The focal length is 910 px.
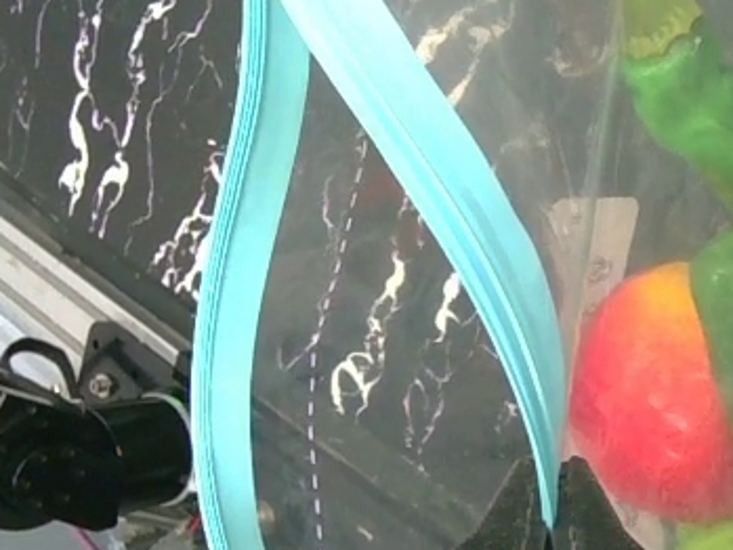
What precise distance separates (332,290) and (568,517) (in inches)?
14.94

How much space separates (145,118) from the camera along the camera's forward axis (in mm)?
577

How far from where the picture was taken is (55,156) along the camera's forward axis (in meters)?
0.638

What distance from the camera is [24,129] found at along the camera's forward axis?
0.660 meters

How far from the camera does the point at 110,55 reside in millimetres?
596

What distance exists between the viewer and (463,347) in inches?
16.97

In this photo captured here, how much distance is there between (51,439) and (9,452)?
2.0 cm

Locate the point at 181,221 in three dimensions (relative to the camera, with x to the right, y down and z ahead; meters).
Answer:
(-0.102, -0.029, 0.559)

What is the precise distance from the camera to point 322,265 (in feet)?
1.603

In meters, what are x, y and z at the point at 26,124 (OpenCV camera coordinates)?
(-0.214, -0.095, 0.659)

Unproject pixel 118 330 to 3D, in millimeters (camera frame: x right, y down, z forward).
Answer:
(-147, 36, 598)

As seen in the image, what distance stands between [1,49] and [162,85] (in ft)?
0.549

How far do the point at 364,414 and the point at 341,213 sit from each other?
10.3 centimetres

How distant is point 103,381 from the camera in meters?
0.606

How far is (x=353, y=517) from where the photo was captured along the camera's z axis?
482 mm

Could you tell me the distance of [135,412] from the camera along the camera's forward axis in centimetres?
51.7
